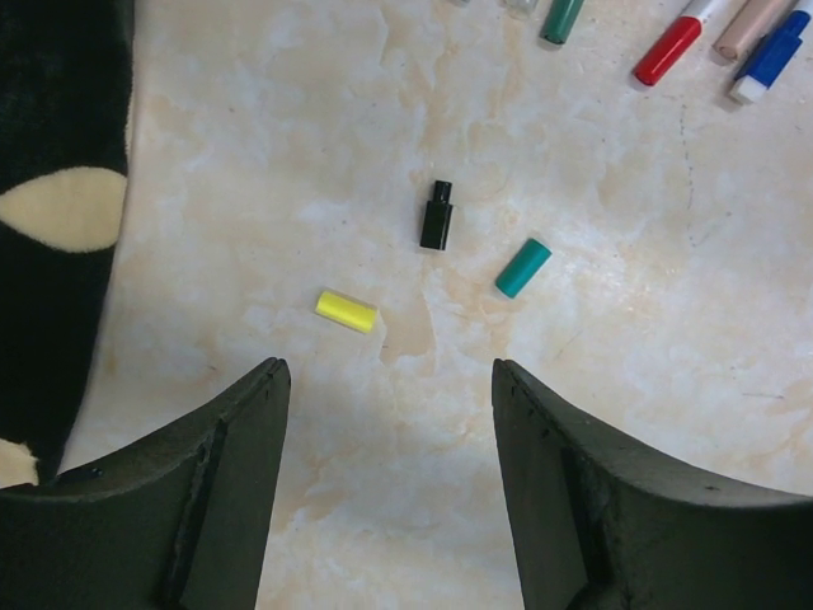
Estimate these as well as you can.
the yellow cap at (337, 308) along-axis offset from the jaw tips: 100 mm
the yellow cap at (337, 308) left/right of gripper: left
